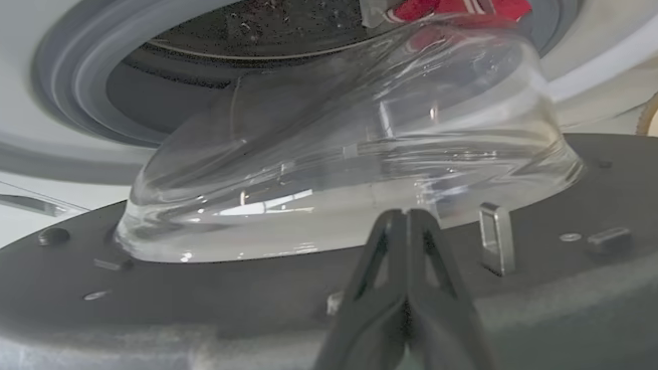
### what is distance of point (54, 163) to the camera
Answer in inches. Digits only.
14.5

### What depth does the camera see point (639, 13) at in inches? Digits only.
9.7

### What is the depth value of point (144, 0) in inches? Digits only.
7.9

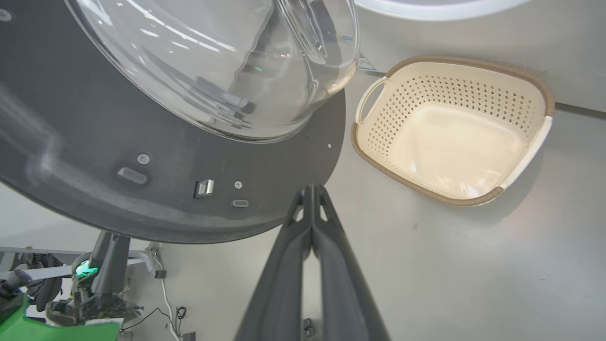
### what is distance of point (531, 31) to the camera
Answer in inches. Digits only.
11.7

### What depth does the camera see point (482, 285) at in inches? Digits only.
16.3

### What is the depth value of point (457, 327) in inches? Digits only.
16.4

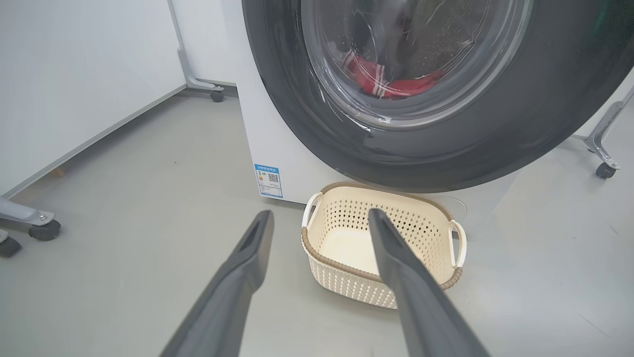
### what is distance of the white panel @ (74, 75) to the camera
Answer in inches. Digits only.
26.9

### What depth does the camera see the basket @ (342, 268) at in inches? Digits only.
15.0

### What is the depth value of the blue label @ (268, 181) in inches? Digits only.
24.9

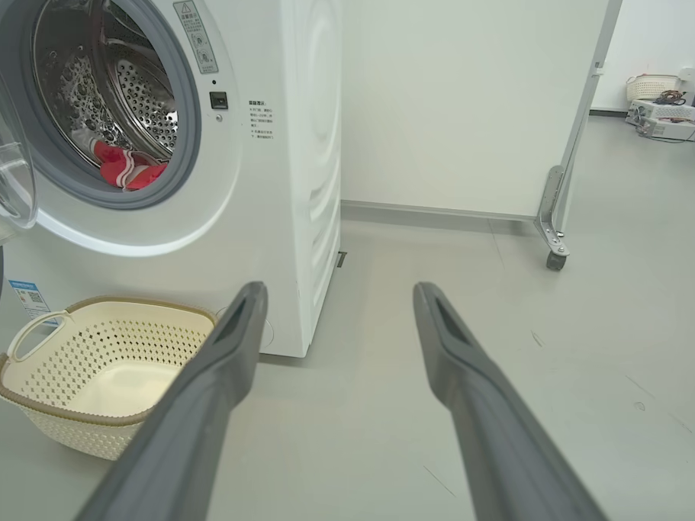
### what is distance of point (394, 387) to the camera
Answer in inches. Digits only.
27.0

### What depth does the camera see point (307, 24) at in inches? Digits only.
20.4

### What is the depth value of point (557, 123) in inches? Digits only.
39.9

